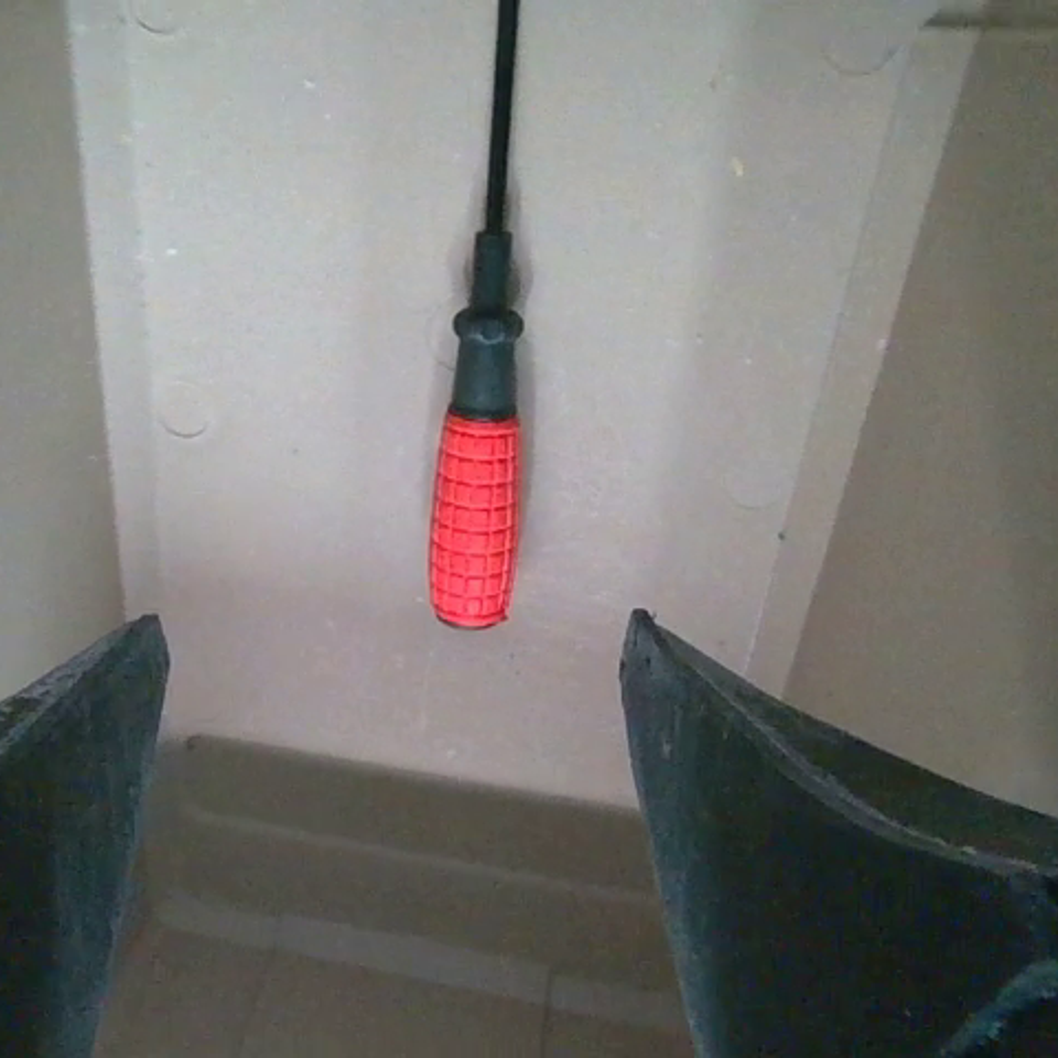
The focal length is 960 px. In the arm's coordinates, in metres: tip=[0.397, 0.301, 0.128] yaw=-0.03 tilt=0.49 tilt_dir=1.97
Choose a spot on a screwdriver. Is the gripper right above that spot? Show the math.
Screwdriver: pixel (481, 461)
Spot straight below the gripper: (473, 438)
Error right in the image ≈ 0.002 m
Error up in the image ≈ -0.006 m
Image right, in the arm's axes = (cos(yaw), sin(yaw)) = (cos(-0.03), sin(-0.03)) = (1.000, -0.030)
Image up, in the arm's axes = (-sin(yaw), cos(yaw)) = (0.030, 1.000)
Move = error right × image right + error up × image up = 0.002 × (1.000, -0.030) + (-0.006) × (0.030, 1.000) = (0.002, -0.006) m
Target = tip + move = (0.397, 0.301) + (0.002, -0.006) = (0.399, 0.295) m
Length of the move = √(0.002² + (-0.006)²) = 0.006 m
Lined up (within 0.02 m)? 0.006 < 0.02, so yes
